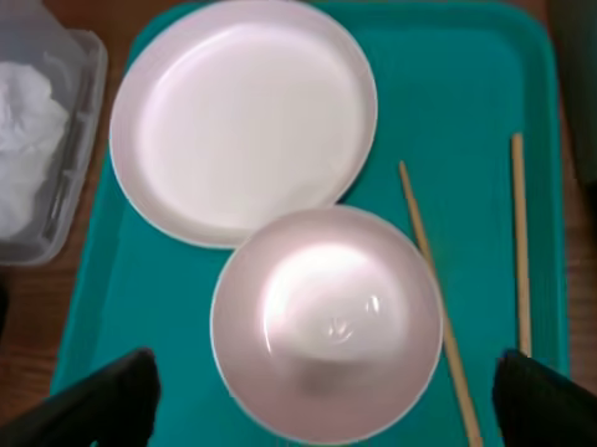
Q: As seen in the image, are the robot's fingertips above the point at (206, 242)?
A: No.
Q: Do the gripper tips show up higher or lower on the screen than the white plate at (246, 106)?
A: The gripper tips are lower in the picture.
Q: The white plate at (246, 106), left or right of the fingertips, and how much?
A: Best guess: 5.8 centimeters left.
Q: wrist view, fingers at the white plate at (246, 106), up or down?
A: Looks like up.
